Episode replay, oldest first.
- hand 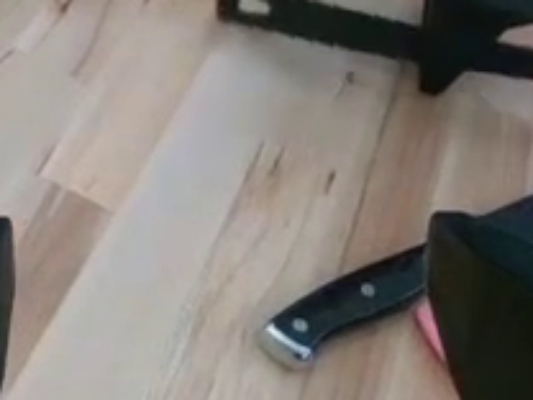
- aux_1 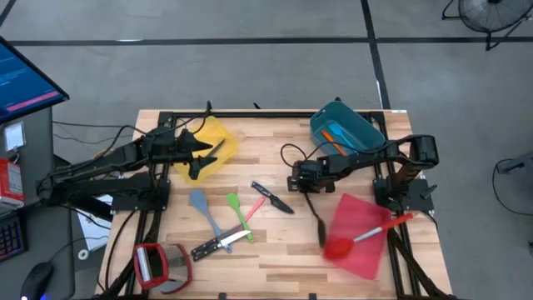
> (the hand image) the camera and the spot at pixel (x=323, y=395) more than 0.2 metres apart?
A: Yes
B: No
A
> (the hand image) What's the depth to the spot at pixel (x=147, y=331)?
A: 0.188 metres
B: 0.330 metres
B
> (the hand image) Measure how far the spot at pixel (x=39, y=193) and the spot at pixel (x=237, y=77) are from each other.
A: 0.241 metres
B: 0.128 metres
B
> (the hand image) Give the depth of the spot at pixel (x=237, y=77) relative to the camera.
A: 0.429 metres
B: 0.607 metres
A
